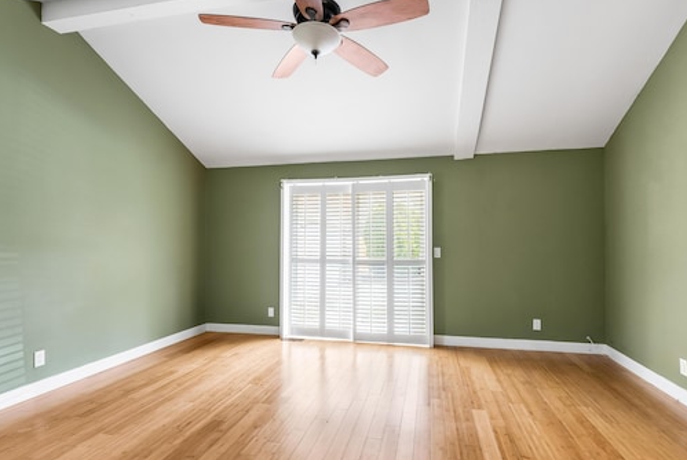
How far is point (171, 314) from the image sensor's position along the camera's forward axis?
4.70m

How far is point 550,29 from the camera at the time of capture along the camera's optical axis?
2.96 metres

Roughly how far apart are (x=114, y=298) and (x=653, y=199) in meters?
5.07

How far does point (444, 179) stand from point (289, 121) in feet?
6.44

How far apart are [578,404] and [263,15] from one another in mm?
3869

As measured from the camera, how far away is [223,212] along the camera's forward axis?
5429 millimetres

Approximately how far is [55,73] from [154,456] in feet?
10.4

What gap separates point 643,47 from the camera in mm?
3088

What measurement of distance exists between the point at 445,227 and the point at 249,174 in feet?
8.93

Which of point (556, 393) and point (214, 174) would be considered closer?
point (556, 393)

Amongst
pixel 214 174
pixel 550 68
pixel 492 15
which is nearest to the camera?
pixel 492 15

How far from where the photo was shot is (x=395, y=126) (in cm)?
433

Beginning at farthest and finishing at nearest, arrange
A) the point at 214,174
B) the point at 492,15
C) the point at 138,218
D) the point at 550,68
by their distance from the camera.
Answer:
the point at 214,174 > the point at 138,218 > the point at 550,68 > the point at 492,15

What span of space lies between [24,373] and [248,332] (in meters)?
2.58

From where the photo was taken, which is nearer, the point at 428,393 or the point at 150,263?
the point at 428,393

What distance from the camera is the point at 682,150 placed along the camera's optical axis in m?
2.88

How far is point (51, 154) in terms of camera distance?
3310mm

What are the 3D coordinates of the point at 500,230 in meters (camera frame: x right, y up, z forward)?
(1.86, -0.01, 4.56)

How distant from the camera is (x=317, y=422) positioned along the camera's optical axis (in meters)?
2.61

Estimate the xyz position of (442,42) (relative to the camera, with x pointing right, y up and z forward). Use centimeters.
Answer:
(81, 153, 319)

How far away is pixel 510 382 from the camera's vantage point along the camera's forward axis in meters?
3.36

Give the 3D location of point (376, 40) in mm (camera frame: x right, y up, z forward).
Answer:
(272, 1542, 3210)

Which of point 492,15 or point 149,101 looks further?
point 149,101
